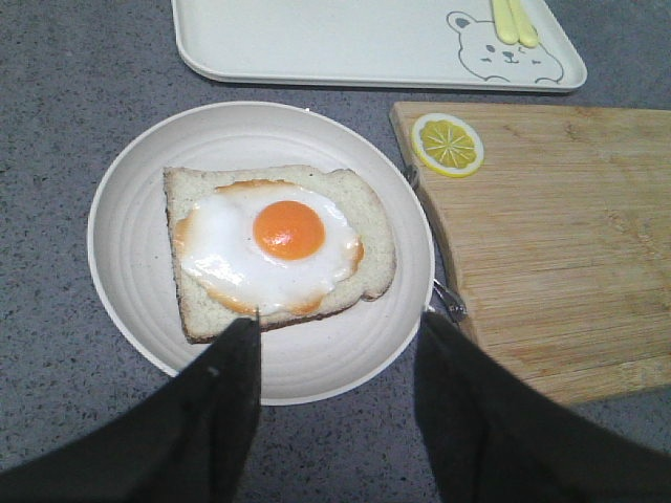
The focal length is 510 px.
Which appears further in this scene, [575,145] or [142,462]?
[575,145]

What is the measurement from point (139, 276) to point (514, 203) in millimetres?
259

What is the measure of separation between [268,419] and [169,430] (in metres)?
0.211

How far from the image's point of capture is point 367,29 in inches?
18.01

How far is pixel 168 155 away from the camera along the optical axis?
32.4 cm

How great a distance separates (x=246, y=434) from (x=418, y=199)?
0.283 metres

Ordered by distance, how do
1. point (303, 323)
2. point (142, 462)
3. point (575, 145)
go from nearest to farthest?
point (142, 462), point (303, 323), point (575, 145)

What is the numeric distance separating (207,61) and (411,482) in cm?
31.3

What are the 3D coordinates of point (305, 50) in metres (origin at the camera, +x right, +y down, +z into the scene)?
(-0.025, -0.145, 0.421)

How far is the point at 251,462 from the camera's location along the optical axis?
0.844 ft

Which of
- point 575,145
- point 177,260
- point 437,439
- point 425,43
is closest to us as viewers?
point 437,439

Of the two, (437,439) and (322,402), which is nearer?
(437,439)

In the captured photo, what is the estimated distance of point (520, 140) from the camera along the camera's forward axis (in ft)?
1.358

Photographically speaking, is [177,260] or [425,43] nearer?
[177,260]

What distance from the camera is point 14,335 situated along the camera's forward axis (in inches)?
10.14

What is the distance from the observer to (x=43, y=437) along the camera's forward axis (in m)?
0.238

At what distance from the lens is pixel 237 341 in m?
0.101

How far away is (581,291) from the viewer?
0.350m

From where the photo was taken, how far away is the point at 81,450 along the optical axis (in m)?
0.069

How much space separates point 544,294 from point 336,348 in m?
0.147

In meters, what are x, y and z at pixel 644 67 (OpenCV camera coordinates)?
(0.327, -0.171, 0.551)

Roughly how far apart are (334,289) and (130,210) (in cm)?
12.8

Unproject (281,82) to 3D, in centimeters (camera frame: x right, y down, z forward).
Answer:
(-4.1, -11.0, 38.8)
